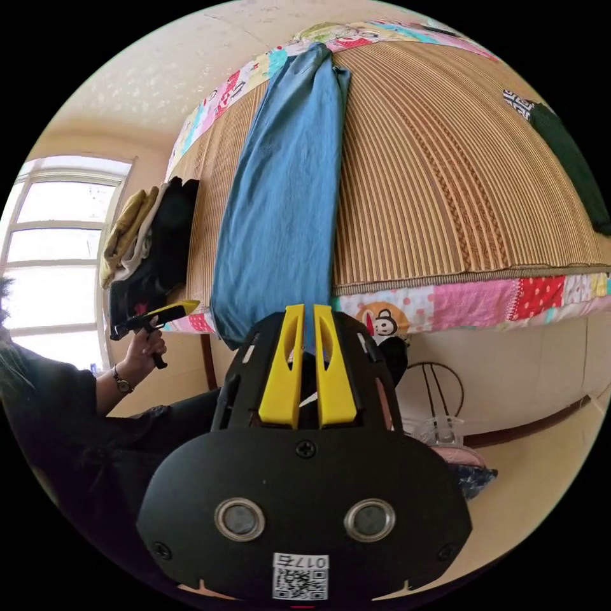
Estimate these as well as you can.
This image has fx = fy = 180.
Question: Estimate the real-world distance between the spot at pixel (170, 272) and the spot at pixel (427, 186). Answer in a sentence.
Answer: The actual distance between the spot at pixel (170, 272) and the spot at pixel (427, 186) is close to 0.57 meters.

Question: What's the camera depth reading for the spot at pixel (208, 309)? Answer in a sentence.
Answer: The image puts the spot at pixel (208, 309) at a depth of 0.35 meters.

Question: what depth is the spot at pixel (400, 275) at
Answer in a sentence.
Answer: The spot at pixel (400, 275) lies at roughly 0.17 meters from the camera.

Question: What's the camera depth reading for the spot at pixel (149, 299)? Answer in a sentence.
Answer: The distance between the lens and the spot at pixel (149, 299) is 0.43 meters.

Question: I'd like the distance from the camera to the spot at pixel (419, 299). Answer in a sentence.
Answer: The camera depth at the spot at pixel (419, 299) is 0.16 meters.

